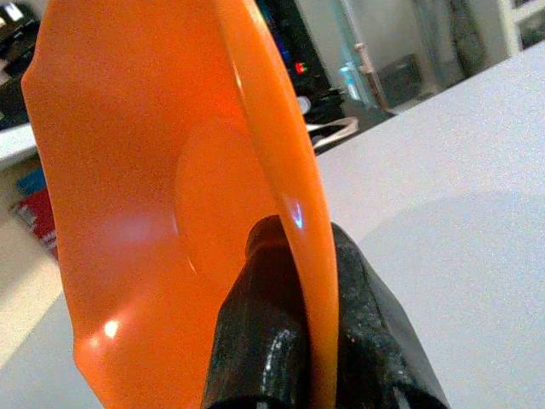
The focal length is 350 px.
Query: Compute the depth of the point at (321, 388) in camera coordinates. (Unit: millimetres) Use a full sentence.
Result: The point at (321, 388) appears at a camera distance of 59 mm.
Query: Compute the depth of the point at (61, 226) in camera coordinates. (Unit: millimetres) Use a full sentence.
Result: The point at (61, 226) appears at a camera distance of 176 mm.
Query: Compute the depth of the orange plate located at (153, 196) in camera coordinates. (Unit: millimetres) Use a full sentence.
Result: The orange plate located at (153, 196) appears at a camera distance of 163 mm.
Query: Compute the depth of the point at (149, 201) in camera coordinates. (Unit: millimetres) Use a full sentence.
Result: The point at (149, 201) appears at a camera distance of 165 mm.
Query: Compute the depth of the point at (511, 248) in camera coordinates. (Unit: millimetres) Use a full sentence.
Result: The point at (511, 248) appears at a camera distance of 277 mm.
